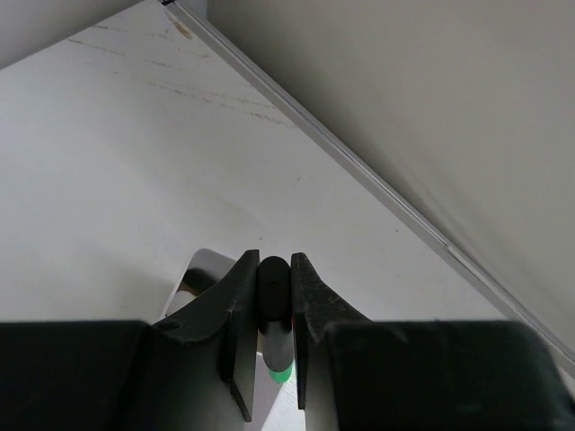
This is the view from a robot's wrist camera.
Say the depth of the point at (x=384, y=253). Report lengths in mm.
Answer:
451 mm
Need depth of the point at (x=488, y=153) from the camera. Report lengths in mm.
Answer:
393 mm
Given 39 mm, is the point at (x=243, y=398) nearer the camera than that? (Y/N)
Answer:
N
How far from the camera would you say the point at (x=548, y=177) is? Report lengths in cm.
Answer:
37.0 cm
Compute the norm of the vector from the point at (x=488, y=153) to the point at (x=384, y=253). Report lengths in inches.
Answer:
6.6 in
